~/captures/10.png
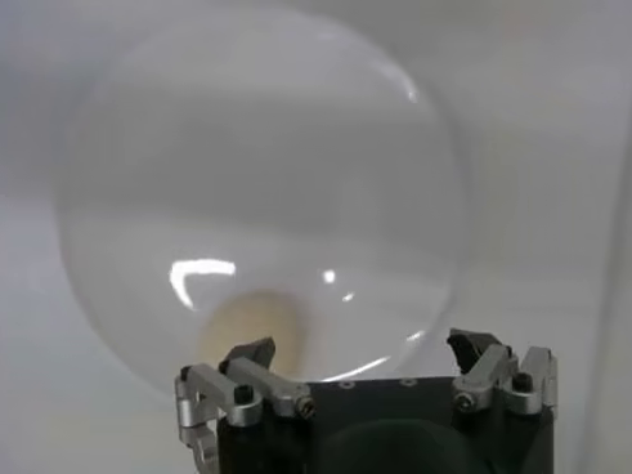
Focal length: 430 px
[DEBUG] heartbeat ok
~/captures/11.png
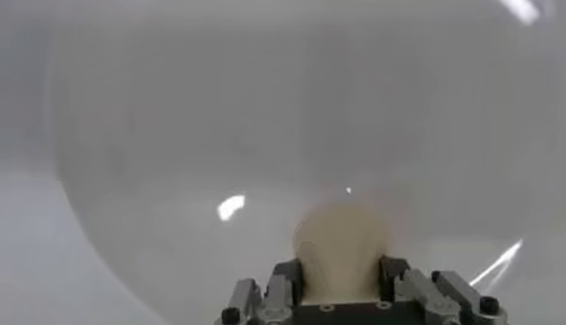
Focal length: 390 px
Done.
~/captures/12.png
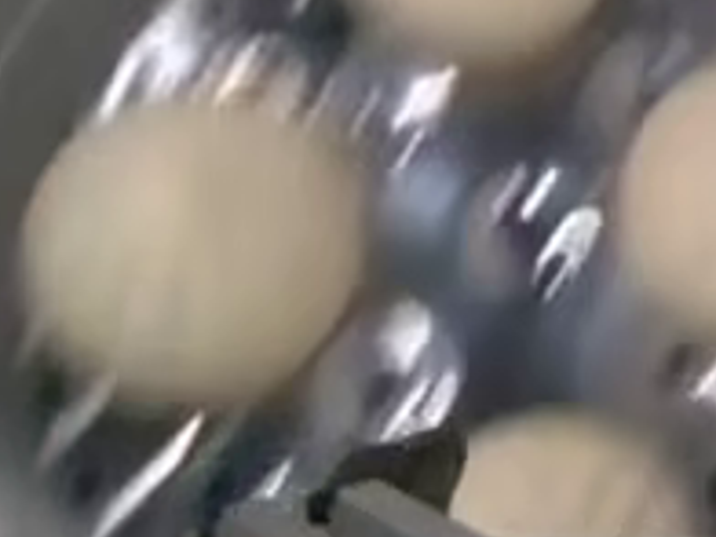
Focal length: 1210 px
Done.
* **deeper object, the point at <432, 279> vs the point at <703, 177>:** The point at <432, 279>.
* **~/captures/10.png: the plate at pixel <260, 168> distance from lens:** 35 cm.
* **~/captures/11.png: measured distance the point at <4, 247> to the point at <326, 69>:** 23 cm.
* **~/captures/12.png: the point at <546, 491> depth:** 28 cm.
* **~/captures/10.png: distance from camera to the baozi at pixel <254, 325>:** 36 cm.
